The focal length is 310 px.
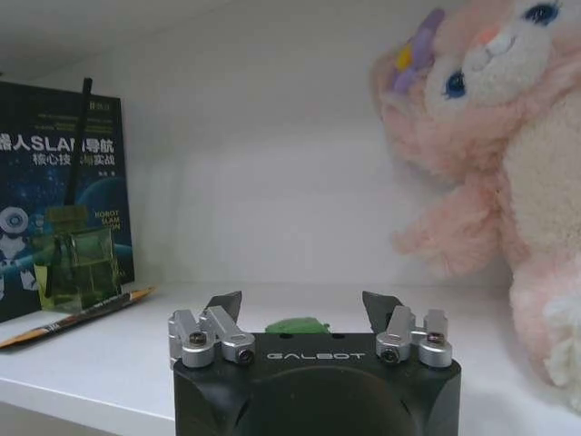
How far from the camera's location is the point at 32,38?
376 mm

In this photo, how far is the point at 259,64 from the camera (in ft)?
1.110

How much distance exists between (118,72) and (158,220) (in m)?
0.207

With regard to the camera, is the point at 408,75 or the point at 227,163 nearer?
the point at 408,75

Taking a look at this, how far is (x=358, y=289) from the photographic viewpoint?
12.61 inches

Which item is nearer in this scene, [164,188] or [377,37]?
[377,37]

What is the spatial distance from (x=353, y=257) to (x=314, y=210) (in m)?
0.062

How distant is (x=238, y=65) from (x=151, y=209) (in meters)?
0.220

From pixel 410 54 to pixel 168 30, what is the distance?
0.290 m

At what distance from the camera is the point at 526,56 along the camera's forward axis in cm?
20.2

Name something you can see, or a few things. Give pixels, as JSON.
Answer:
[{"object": "tiny green toy car", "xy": [297, 323]}]

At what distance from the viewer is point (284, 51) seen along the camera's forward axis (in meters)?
0.325

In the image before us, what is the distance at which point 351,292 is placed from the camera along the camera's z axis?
31.8cm

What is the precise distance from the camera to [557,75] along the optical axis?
0.193 m

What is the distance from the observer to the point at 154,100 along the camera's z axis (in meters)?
0.401

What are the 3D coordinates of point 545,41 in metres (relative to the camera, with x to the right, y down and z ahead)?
(0.162, -0.106, 0.197)

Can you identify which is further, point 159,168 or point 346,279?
point 159,168

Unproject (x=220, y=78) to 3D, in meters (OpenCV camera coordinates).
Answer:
(-0.079, -0.149, 0.359)
